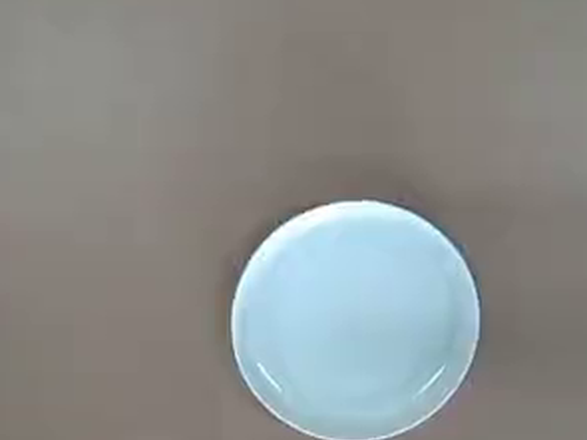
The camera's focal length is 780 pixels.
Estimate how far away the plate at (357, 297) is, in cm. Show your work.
True span: about 18.7 cm
Edges: (231, 322), (478, 322)
Apparent span = 478 - 231 = 247 px
Distance = focal length * true span / apparent span = 780 * 18.7 / 247 = 59.1 cm
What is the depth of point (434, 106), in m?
0.564
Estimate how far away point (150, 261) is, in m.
0.590
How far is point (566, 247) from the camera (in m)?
0.587
